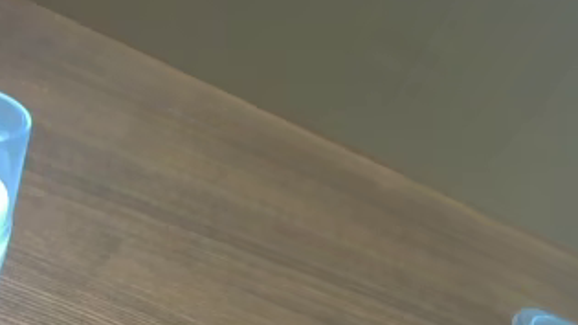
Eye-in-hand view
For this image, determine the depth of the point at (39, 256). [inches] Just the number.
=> 13.0
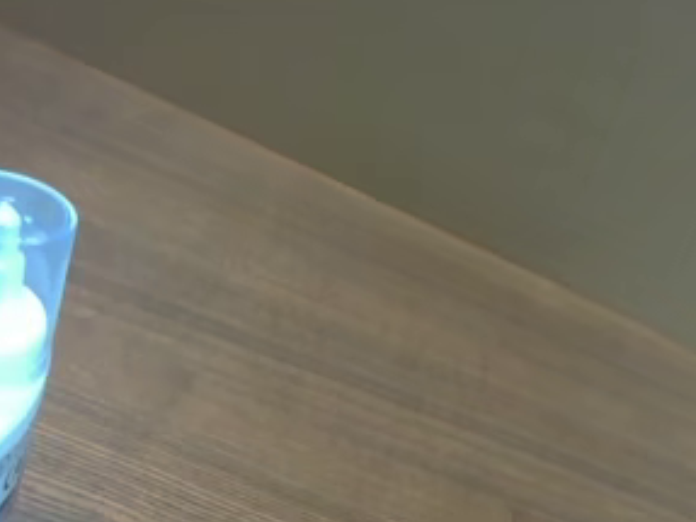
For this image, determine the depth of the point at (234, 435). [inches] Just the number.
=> 13.8
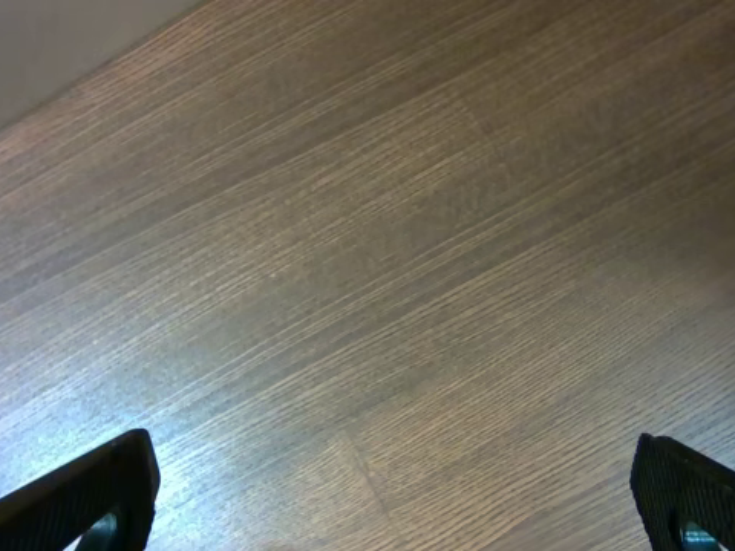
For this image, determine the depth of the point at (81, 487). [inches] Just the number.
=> 3.0
